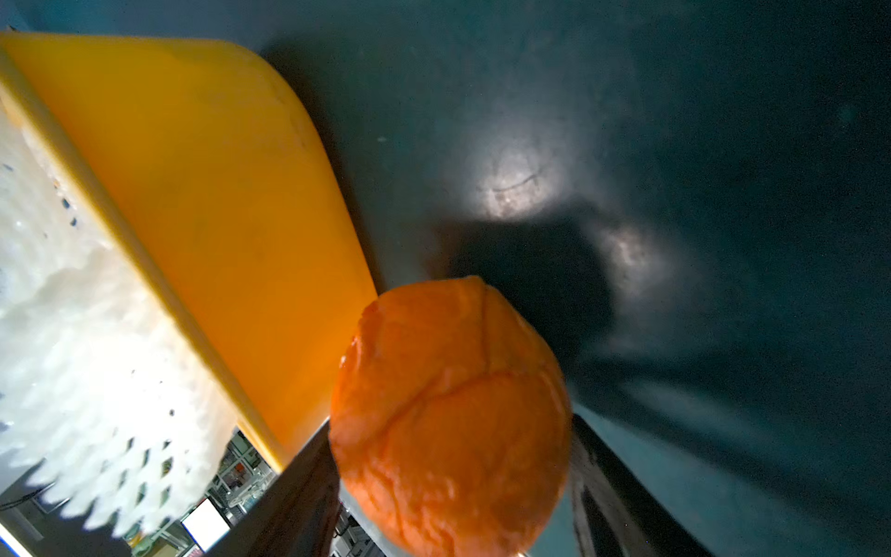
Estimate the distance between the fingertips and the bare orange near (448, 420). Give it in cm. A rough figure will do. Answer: around 3 cm
